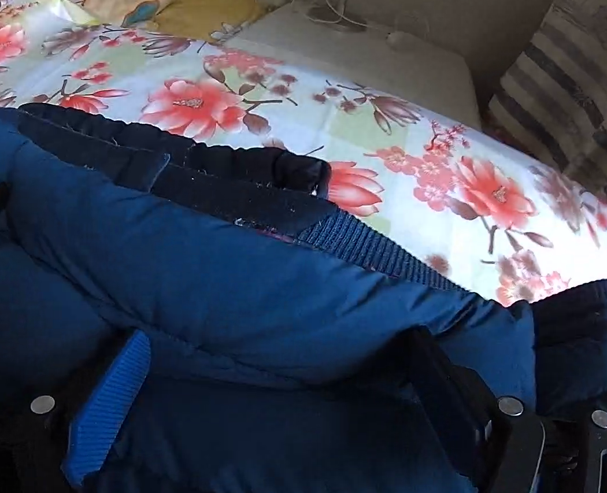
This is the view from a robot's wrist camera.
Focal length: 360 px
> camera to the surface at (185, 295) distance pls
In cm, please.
9.9 cm or so.
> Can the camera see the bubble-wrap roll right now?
No
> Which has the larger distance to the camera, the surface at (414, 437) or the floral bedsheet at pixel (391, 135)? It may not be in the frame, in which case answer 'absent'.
That's the floral bedsheet at pixel (391, 135).
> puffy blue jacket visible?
Yes
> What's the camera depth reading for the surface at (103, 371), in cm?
Roughly 7.8 cm.
